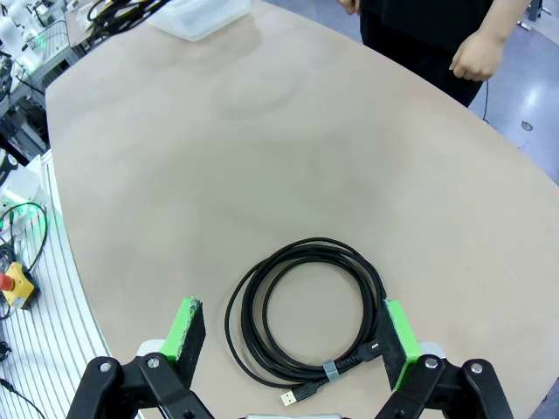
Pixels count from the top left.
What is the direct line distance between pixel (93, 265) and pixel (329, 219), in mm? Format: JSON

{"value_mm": 329}

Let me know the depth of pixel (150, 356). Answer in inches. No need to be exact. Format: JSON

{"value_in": 3}

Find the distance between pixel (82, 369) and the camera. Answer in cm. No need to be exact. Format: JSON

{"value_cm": 46}

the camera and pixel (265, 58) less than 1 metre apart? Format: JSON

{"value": true}

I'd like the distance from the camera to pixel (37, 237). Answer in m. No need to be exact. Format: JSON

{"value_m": 0.63}

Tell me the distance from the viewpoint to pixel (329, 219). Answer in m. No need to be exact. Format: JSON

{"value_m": 0.36}

